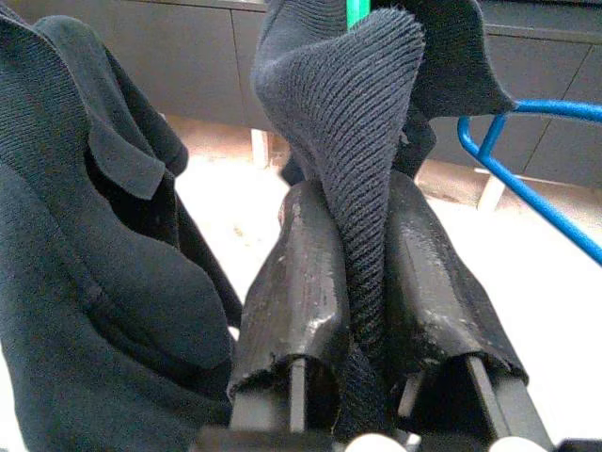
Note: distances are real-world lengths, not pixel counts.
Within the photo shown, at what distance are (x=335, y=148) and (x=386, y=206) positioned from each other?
0.014 meters

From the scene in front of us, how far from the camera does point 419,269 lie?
0.194ft

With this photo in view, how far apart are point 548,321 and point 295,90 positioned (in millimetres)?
1033

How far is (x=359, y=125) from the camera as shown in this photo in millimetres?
65

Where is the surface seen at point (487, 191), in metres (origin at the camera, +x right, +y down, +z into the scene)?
(0.500, -0.080, 1.021)

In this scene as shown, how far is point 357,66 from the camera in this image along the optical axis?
6.6 cm

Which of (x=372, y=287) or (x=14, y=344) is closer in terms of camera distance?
(x=372, y=287)

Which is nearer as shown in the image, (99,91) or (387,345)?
(387,345)

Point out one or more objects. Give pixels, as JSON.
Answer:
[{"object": "green hook", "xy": [355, 12]}]

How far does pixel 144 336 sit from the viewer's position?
0.750ft

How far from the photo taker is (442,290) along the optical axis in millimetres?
57

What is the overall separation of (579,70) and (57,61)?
0.903 meters

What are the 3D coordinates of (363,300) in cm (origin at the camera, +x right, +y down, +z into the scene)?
(1.1, 1.3, 6.5)

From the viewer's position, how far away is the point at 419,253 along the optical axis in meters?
0.061

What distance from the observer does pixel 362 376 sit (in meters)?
0.065

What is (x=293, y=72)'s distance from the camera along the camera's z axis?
0.077 metres
